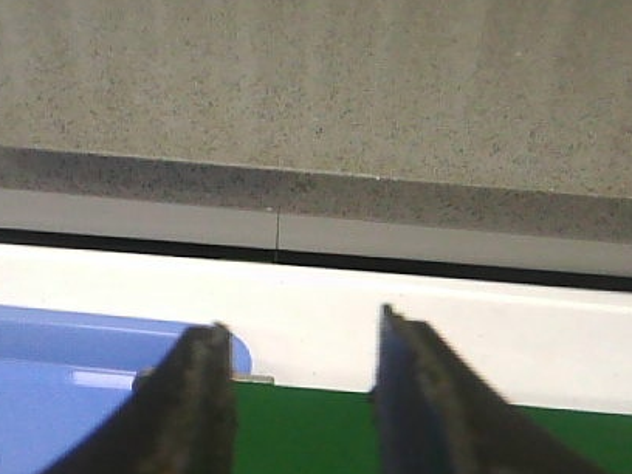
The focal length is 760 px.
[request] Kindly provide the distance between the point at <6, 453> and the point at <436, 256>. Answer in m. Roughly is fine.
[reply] 0.34 m
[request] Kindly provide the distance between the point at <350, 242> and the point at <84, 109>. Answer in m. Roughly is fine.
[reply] 0.25 m
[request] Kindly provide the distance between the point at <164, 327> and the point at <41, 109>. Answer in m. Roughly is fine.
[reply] 0.23 m
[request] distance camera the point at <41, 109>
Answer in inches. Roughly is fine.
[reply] 24 in
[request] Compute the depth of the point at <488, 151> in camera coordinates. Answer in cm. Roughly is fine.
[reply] 61 cm
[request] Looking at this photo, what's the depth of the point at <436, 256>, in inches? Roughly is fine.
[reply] 24 in
